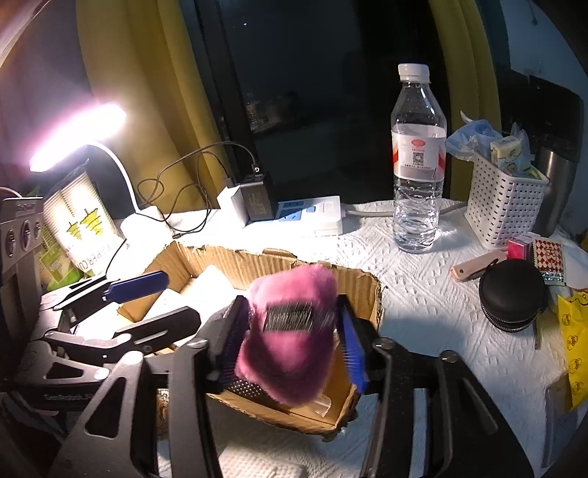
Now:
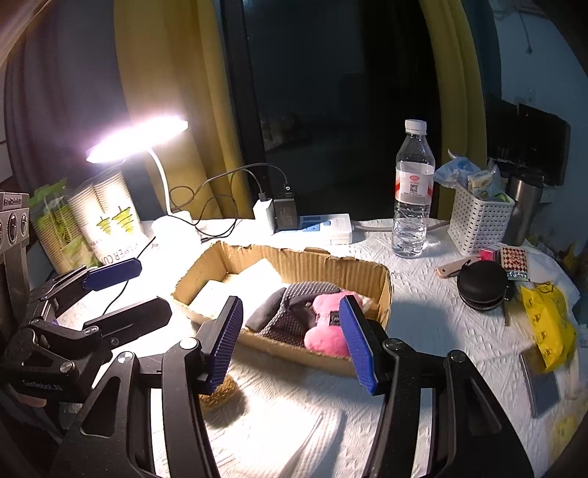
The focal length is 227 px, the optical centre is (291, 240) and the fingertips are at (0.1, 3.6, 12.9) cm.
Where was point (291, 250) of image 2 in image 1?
[248, 252]
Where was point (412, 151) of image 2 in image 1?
[413, 108]
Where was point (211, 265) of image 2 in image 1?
[167, 270]
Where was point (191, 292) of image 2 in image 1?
[145, 303]
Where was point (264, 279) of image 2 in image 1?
[215, 289]
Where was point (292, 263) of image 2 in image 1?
[252, 268]
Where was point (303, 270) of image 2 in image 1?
[265, 277]
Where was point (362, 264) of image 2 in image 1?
[342, 272]
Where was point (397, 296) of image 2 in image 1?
[398, 310]
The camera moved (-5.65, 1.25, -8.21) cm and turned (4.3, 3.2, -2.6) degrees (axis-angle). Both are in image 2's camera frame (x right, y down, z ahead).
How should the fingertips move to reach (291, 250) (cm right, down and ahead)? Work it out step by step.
In image 1: (248, 252)
Lens distortion: small
Corrected for the turn = (248, 252) rotated by (-4.3, -3.2, 2.6) degrees = (233, 267)
Shift in x = 233 - 291 = -58 px
Pixels from centre = 233 - 291 = -58 px
Depth = (focal length * move right - pixels from centre * move ahead) / shift = (227 * (-5.65) - (-58) * (-8.21)) / (-58) = (-1282.55 - 476.18) / (-58) = -1758.73 / (-58) = 30.3 cm
Right of the camera = (x - centre x) * depth / focal length = (291 - 291) * 30.3 / 227 = 0.0 cm
Down from the camera = (y - centre y) * depth / focal length = (250 - 240) * 30.3 / 227 = 1.3 cm
From the fingertips = (right, down, depth) - fingertips = (0.0, 1.3, 30.3) - (0.1, 3.6, 12.9) = (-0.1, -2.3, 17.4) cm
Between the fingers? no
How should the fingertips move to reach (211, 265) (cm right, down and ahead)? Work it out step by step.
In image 1: (167, 270)
Lens distortion: too large to triangulate
Estimated depth: about 33.6 cm
Right of the camera: about -12.4 cm
Down from the camera: about 3.9 cm
From the fingertips = (right, down, depth) - fingertips = (-12.4, 3.9, 33.6) - (0.1, 3.6, 12.9) = (-12.5, 0.3, 20.7) cm
Between the fingers? no
